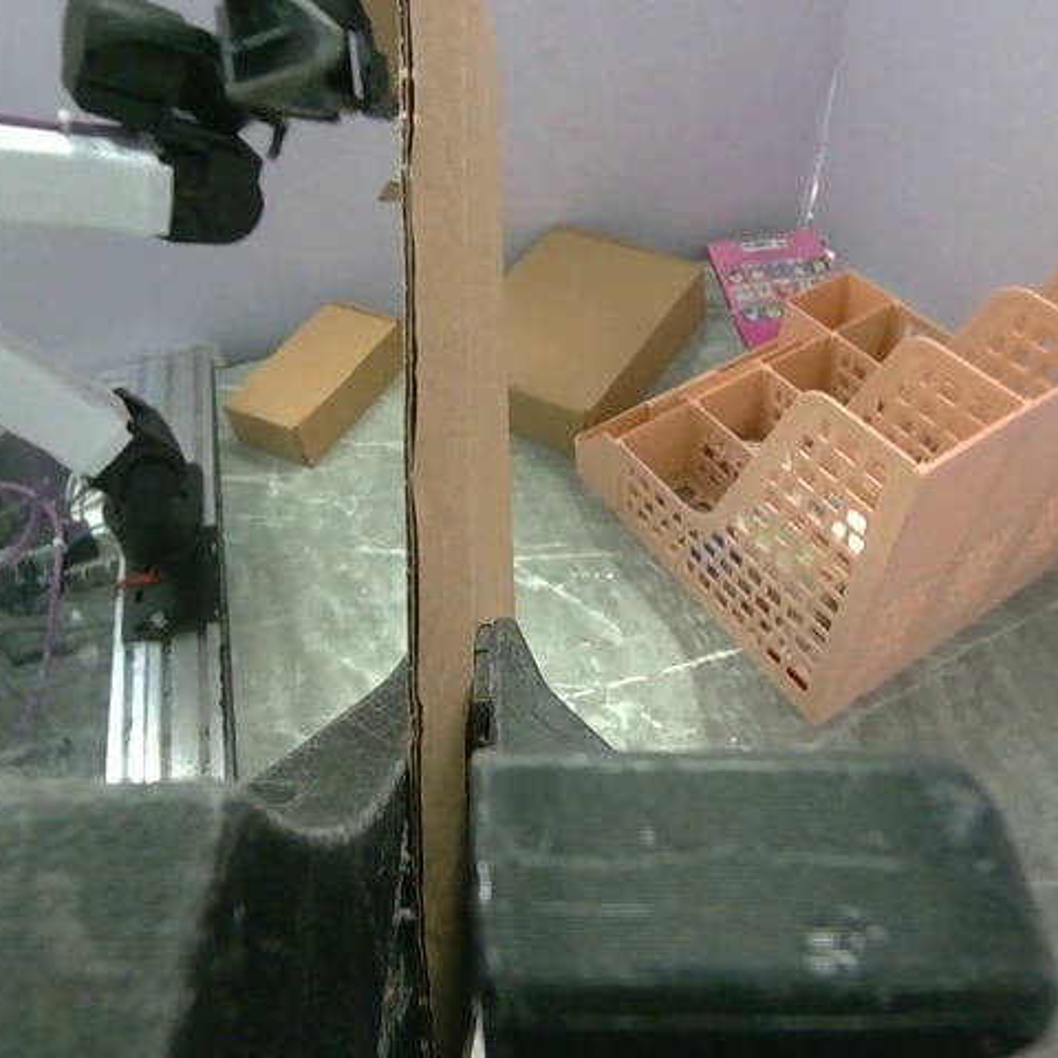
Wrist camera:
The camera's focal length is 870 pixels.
Quick check: the smaller cardboard box at pixel (307, 395) wider than 50 mm? (Y/N)
Y
In terms of depth, which comes first from the camera: the orange basket at pixel (856, 486) or the smaller cardboard box at pixel (307, 395)?
The orange basket
Measure longest side of the smaller cardboard box at pixel (307, 395). (in millimetres)
188 mm
